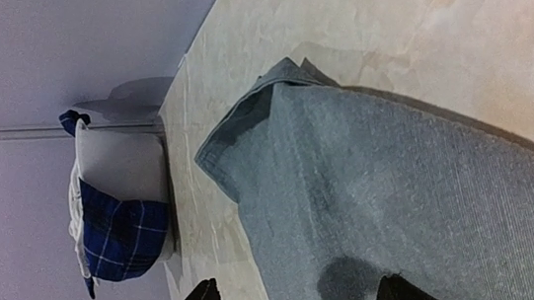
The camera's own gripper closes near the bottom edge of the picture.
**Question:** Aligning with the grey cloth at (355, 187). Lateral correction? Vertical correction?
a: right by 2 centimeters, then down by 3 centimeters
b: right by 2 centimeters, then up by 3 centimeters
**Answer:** b

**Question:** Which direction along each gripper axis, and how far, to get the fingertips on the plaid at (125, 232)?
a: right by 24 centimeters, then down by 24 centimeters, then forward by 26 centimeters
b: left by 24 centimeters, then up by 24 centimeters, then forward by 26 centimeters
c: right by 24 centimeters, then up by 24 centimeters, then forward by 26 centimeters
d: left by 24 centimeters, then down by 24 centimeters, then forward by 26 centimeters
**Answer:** d

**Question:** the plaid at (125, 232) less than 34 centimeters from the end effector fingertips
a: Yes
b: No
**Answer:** b

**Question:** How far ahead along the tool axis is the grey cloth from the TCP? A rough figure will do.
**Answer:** 2 centimeters

